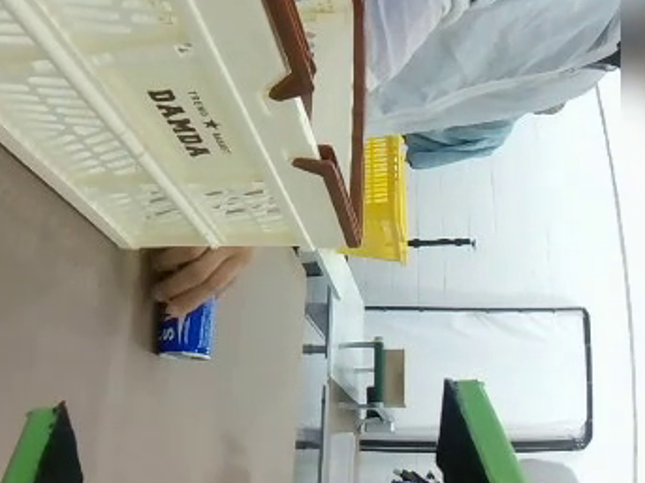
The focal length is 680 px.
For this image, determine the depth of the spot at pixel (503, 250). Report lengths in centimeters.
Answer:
474.1 cm
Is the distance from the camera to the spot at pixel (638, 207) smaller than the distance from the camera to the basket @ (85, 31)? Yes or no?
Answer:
no
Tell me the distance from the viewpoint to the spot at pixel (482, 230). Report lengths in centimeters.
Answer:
482.9 cm
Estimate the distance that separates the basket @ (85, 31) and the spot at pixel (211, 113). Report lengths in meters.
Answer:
0.089 m
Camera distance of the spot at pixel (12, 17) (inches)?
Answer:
10.7 in
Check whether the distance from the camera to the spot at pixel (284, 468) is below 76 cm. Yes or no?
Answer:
no
